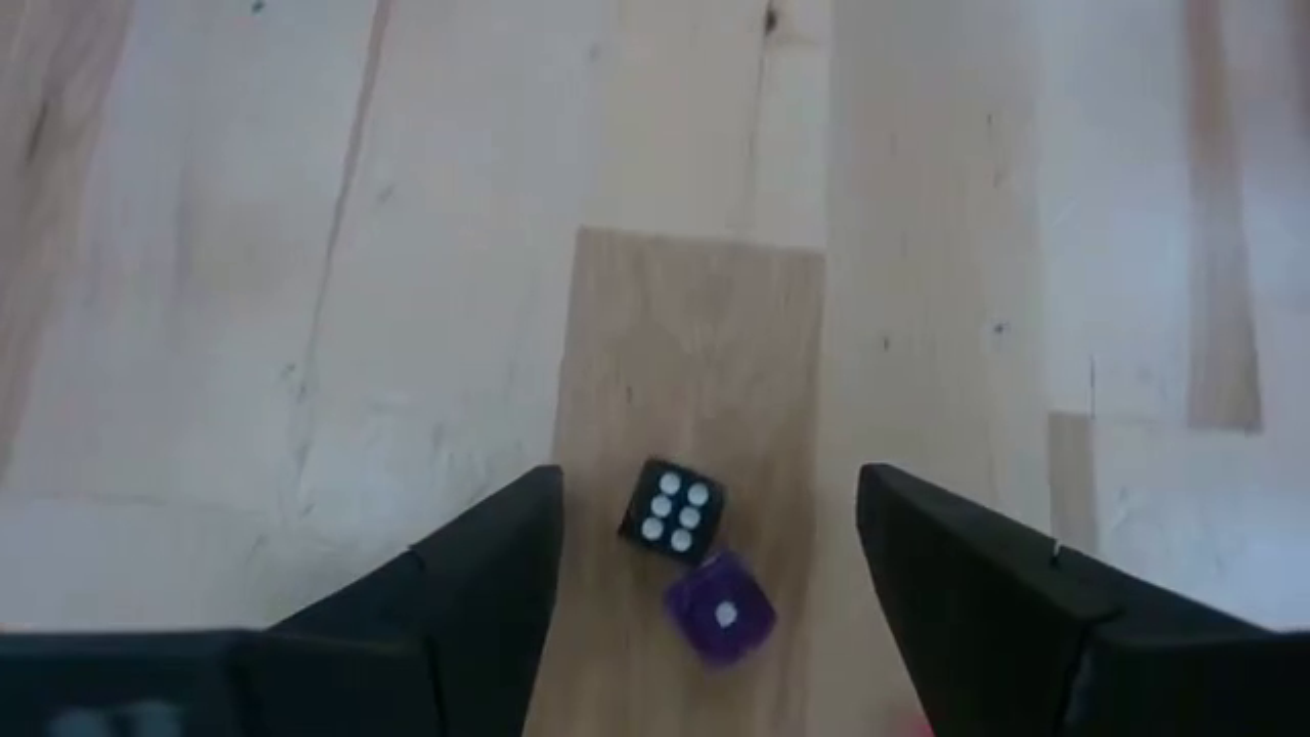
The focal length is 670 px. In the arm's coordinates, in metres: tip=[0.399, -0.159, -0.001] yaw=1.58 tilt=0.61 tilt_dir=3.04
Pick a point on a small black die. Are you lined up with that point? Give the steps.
Small black die: at (676, 508)
Going straight down, the gripper lands at: (720, 491)
Error right in the picture ≈ -0.008 m
Error up in the picture ≈ -0.003 m
Picture right, in the arm's axes = (cos(yaw), sin(yaw)) = (cos(1.58), sin(1.58)) = (-0.009, 1.000)
Picture up, in the arm's axes = (-sin(yaw), cos(yaw)) = (-1.000, -0.009)
Move = error right × picture right + error up × picture up = -0.008 × (-0.009, 1.000) + (-0.003) × (-1.000, -0.009) = (0.003, -0.008) m
Goal = tip + move = (0.399, -0.159) + (0.003, -0.008) = (0.402, -0.167) m
Distance to move = √(0.003² + (-0.008)²) = 0.009 m
Lined up (within 0.02 m)? 0.009 < 0.02, so yes
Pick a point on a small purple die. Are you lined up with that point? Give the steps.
Small purple die: at (717, 602)
Going straight down, the gripper lands at: (720, 491)
Error right in the picture ≈ -0.002 m
Error up in the picture ≈ -0.017 m
Picture right, in the arm's axes = (cos(yaw), sin(yaw)) = (cos(1.58), sin(1.58)) = (-0.009, 1.000)
Picture up, in the arm's axes = (-sin(yaw), cos(yaw)) = (-1.000, -0.009)
Move = error right × picture right + error up × picture up = -0.002 × (-0.009, 1.000) + (-0.017) × (-1.000, -0.009) = (0.017, -0.002) m
Goal = tip + move = (0.399, -0.159) + (0.017, -0.002) = (0.416, -0.161) m
Distance to move = √(0.017² + (-0.002)²) = 0.017 m
Lined up (within 0.02 m)? 0.017 < 0.02, so yes
